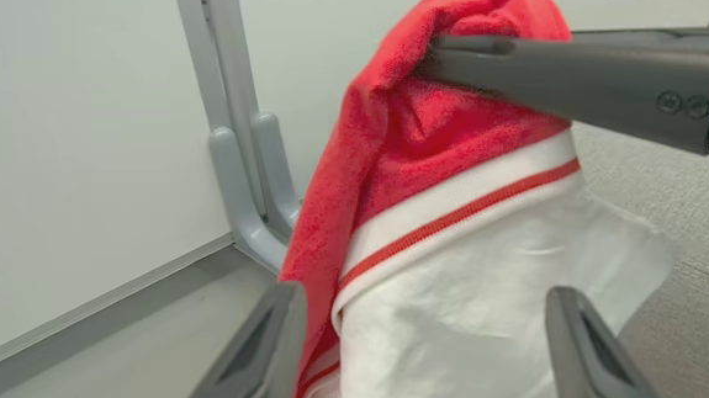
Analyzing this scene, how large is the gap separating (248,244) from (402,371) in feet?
2.341

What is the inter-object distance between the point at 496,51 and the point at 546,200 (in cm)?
4.3

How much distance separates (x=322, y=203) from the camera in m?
0.173

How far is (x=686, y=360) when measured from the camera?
0.382m

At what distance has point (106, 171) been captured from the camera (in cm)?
76.4

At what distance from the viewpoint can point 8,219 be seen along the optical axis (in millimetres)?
705

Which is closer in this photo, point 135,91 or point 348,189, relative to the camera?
point 348,189

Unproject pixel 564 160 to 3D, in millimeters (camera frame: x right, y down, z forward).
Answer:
(59, -11, 168)

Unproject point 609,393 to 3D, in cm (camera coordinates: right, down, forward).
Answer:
(3.5, 2.7, 7.9)

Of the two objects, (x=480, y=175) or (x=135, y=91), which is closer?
(x=480, y=175)

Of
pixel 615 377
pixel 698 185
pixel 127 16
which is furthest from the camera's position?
pixel 127 16

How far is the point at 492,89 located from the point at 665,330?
310 millimetres

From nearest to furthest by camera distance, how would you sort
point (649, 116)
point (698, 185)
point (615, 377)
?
point (615, 377), point (649, 116), point (698, 185)

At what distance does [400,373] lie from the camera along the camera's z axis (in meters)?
0.181

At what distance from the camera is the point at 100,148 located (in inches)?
29.47

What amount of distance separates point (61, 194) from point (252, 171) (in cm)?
25.4

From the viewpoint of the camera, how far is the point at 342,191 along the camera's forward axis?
0.172 m

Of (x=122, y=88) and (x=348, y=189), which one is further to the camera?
(x=122, y=88)

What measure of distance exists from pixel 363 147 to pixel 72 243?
689mm

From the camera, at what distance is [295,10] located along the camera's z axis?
863 mm

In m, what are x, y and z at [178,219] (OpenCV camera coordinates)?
(-0.237, 0.030, 0.850)

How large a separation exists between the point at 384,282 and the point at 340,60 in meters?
0.798

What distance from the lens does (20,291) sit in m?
0.738
